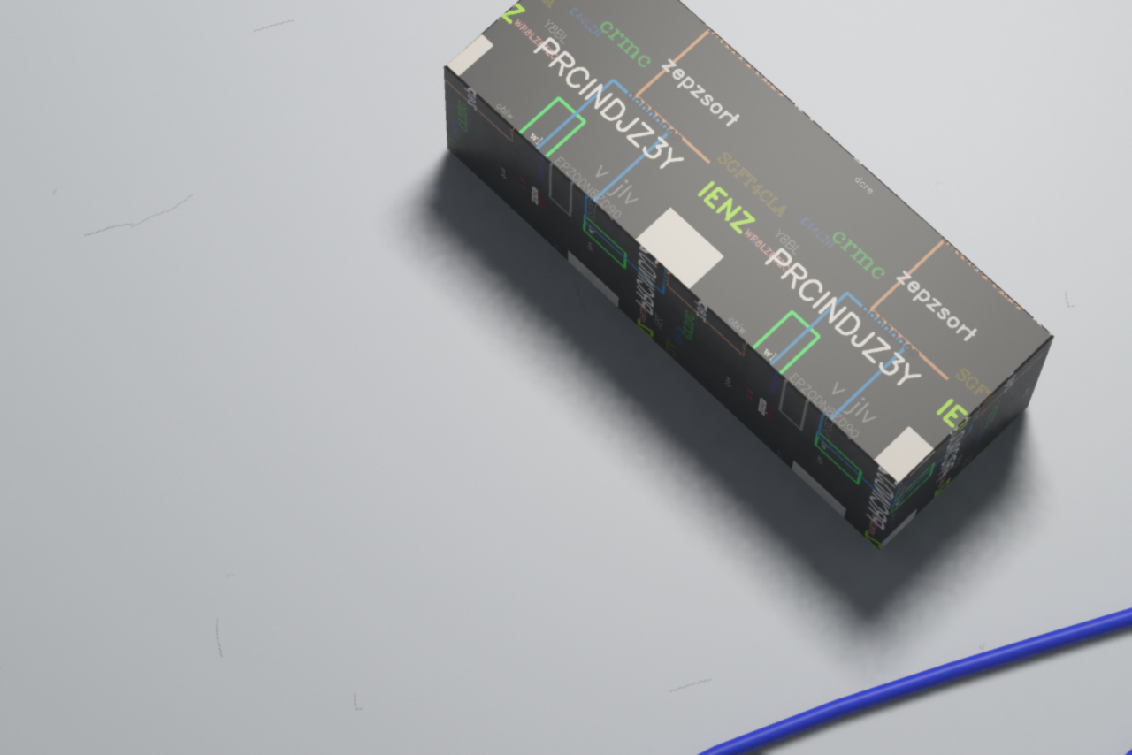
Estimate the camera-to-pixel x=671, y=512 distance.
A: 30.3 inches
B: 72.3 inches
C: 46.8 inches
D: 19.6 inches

C: 46.8 inches

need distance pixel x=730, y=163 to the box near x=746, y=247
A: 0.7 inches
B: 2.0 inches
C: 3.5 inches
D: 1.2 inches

D: 1.2 inches

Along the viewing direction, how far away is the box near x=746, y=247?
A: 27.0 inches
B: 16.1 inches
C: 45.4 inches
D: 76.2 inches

C: 45.4 inches

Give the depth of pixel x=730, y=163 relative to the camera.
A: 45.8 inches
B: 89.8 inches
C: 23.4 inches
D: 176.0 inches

A: 45.8 inches

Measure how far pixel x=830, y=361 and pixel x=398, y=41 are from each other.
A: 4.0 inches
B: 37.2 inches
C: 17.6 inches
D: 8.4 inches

D: 8.4 inches

